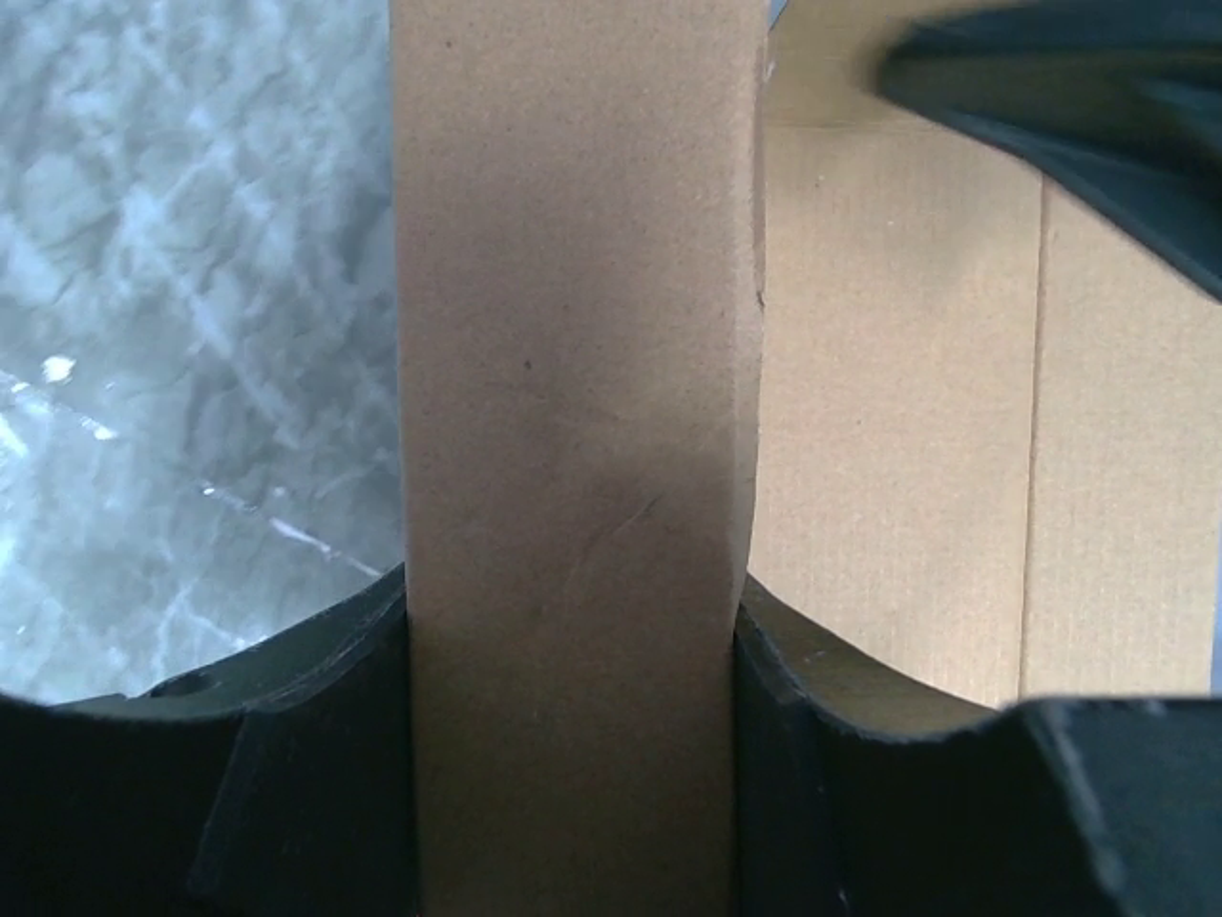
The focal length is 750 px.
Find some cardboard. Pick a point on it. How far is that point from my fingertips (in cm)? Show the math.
Where the fingertips would meet: at (578, 552), depth ≈ 14.9 cm
Cardboard: at (575, 138), depth ≈ 9.1 cm
Ahead = object depth - fingertip depth = 9.1 - 14.9 = -5.8 cm
Right of the fingertips ≈ 0.2 cm
Down from the fingertips ≈ -5.7 cm
Straight-line distance = √(ahead² + right² + down²) = √((-5.8)² + 0.2² + (-5.7)²) = 8.1 cm
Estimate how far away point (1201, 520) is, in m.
0.20
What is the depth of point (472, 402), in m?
0.10
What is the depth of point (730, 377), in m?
0.09
